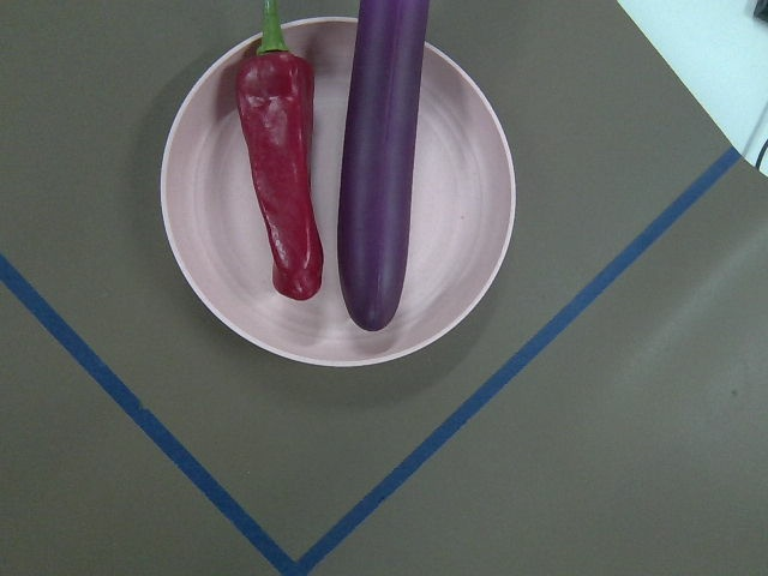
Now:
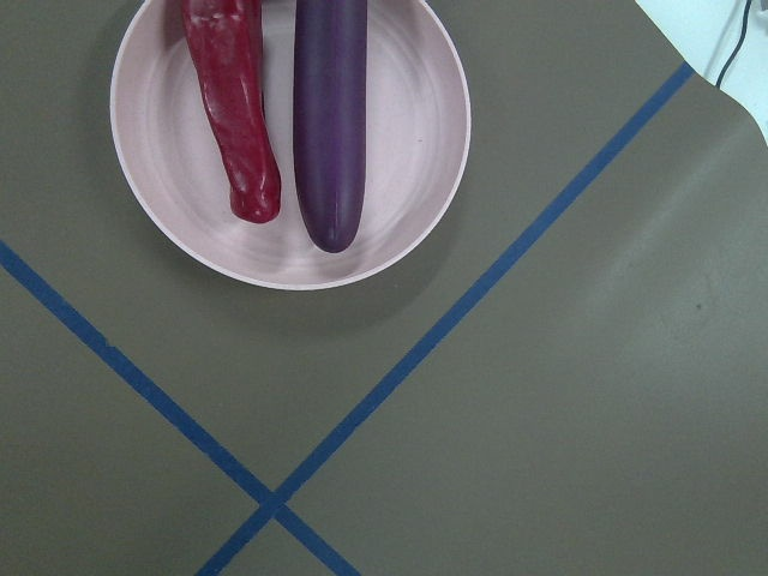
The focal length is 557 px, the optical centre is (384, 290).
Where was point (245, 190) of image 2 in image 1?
[288, 267]
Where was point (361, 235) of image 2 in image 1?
[399, 311]
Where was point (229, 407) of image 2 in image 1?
[258, 475]
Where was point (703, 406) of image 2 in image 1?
[734, 495]
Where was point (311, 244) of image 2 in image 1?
[349, 318]
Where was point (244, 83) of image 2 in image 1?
[294, 163]
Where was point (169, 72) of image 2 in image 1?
[219, 142]
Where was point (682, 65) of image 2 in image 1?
[728, 150]
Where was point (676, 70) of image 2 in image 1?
[721, 155]
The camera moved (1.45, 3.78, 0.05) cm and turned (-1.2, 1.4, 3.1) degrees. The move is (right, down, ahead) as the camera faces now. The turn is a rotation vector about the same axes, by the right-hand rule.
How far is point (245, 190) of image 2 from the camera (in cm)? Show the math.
Match in image 1: (288, 267)
Lens distortion: small
Corrected for the turn = (288, 267) rotated by (1.2, -1.4, -3.1) degrees = (272, 261)
Disparity in y = 261 - 190 = 71 px
Pixels from centre = 261 - 290 = -29 px
Depth = (focal length * move down - pixels from centre * move ahead) / disparity = (557 * 3.78 - (-29) * 0.05) / 71 = (2105.46 - (-1.45)) / 71 = 2106.91 / 71 = 29.7 cm
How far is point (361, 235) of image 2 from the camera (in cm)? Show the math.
Match in image 1: (399, 311)
Lens distortion: small
Corrected for the turn = (399, 311) rotated by (1.2, -1.4, -3.1) degrees = (386, 299)
Disparity in y = 299 - 235 = 64 px
Pixels from centre = 299 - 290 = 9 px
Depth = (focal length * move down - pixels from centre * move ahead) / disparity = (557 * 3.78 - 9 * 0.05) / 64 = (2105.46 - 0.45) / 64 = 2105.01 / 64 = 32.9 cm
